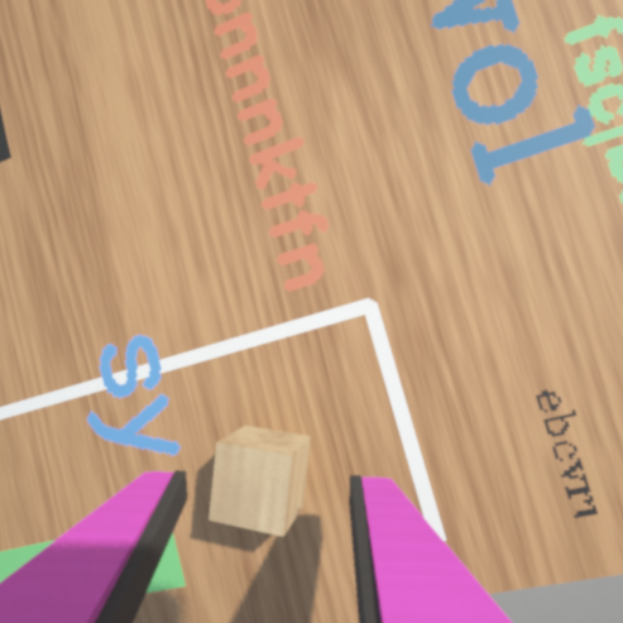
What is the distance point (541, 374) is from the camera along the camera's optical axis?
111mm

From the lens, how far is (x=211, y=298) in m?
0.131

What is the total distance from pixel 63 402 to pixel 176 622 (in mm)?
69

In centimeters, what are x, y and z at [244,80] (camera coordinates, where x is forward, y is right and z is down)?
(13.0, -1.8, -6.3)

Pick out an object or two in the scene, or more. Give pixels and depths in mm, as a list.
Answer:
- block [259, 479]: 108 mm

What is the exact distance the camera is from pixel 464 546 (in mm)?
115

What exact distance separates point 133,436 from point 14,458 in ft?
0.135

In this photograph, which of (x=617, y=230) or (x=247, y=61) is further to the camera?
(x=247, y=61)

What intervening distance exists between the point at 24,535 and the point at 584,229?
17.4 centimetres

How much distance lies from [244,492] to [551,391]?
7.4 centimetres

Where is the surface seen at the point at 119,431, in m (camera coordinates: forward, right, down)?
(0.137, -0.055, 0.034)

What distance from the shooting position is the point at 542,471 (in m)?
0.111

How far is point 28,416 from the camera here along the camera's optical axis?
144 millimetres

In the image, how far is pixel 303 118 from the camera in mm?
126

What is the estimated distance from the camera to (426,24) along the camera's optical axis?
0.119 m

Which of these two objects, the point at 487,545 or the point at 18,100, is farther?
the point at 18,100

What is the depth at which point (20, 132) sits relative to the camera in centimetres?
14.6
